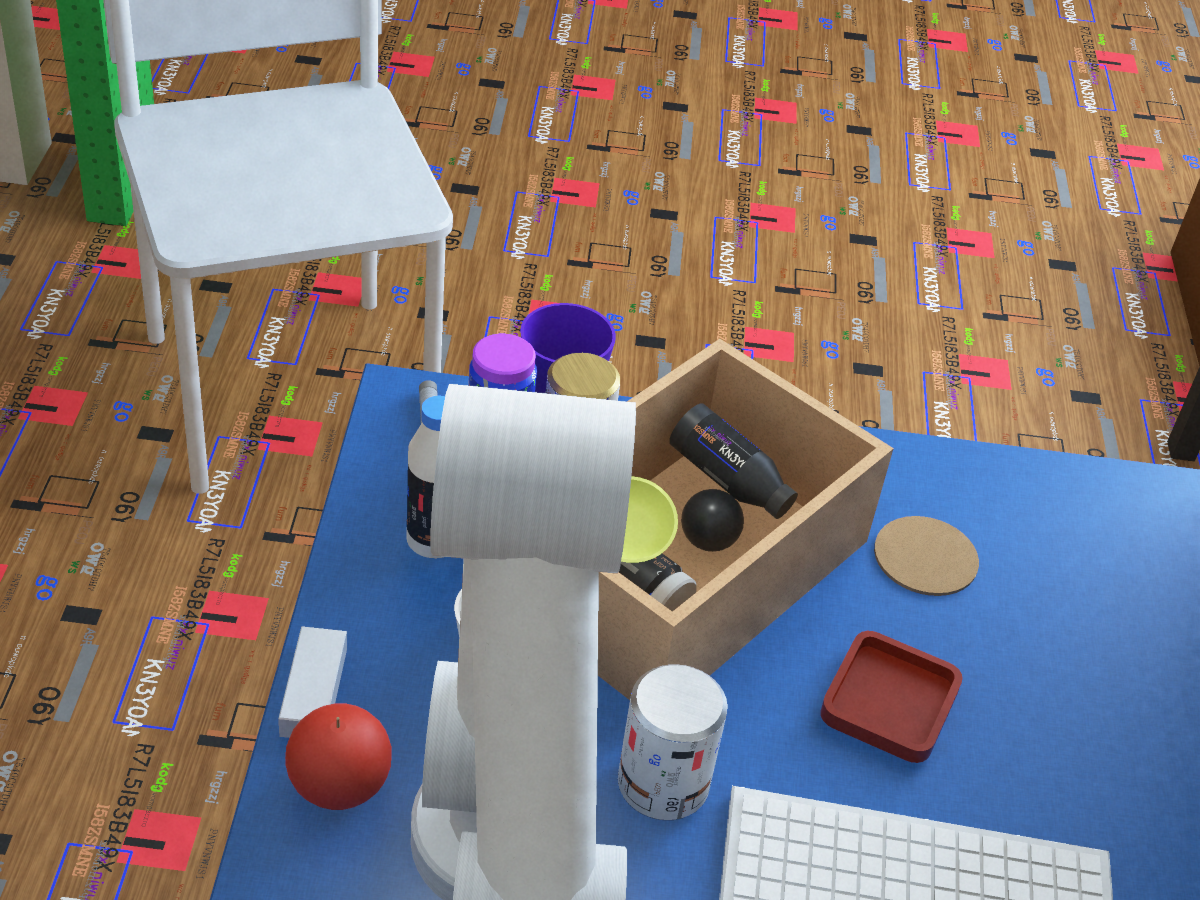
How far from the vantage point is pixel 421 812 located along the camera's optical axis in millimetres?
1307

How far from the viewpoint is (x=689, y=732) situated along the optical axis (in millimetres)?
1291

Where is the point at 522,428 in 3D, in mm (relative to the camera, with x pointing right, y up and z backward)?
(-46, 13, -1020)

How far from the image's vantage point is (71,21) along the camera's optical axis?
293.3 centimetres

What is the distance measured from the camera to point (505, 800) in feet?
3.66

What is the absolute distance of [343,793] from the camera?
4.269 feet

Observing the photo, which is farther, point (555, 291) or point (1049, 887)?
point (555, 291)

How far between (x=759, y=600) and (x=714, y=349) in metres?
0.26

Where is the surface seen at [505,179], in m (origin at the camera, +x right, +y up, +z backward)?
(-0.188, 0.539, -3.447)

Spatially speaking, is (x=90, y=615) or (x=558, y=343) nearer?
(x=558, y=343)

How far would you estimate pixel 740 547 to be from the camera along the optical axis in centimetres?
158.3

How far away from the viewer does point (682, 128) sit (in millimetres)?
3639

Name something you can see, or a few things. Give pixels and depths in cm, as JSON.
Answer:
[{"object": "tray", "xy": [891, 696], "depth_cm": 147.2}, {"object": "bottle", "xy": [731, 461], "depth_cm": 154.2}]

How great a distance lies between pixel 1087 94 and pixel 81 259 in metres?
2.22

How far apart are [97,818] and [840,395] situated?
4.779ft

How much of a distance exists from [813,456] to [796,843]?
38.8 centimetres

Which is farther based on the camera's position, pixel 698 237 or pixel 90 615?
pixel 698 237

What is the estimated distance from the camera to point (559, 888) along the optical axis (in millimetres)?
1142
